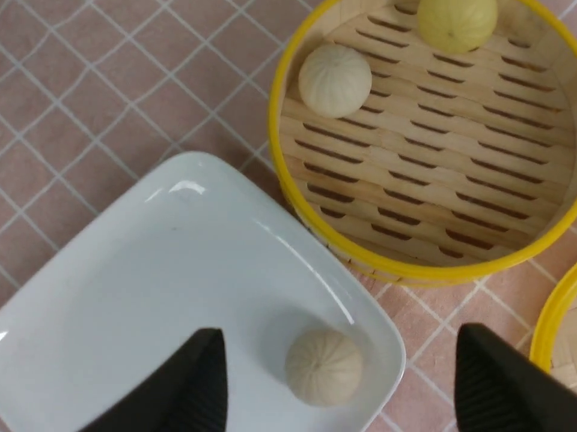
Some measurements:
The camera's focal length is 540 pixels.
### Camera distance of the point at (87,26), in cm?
The depth is 46.9 centimeters.

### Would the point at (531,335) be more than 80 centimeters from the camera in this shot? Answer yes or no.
No

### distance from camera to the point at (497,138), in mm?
Roughly 392 millimeters.

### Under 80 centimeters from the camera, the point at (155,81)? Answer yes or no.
Yes

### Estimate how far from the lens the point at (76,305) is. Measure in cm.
About 41.2 centimeters.

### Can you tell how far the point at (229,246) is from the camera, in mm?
It's about 412 millimeters away.

